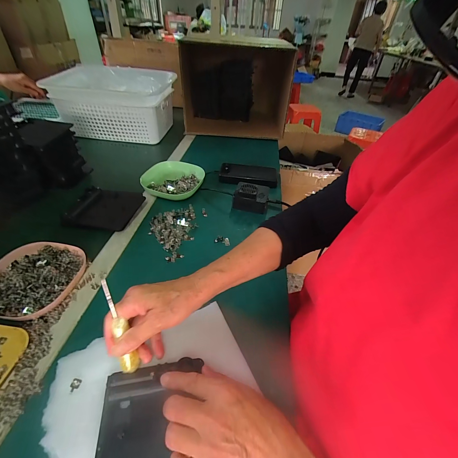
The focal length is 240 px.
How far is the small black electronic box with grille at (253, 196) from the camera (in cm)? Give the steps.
Edge pixels: (233, 194), (268, 200)
Physical size ~ 8.3 cm
Size in pixels = sqrt((268 - 233)**2 + (200 - 194)**2) = 36 px
Depth = focal length * physical size / size in pixels = 240 * 8.3 / 36 = 55.3 cm
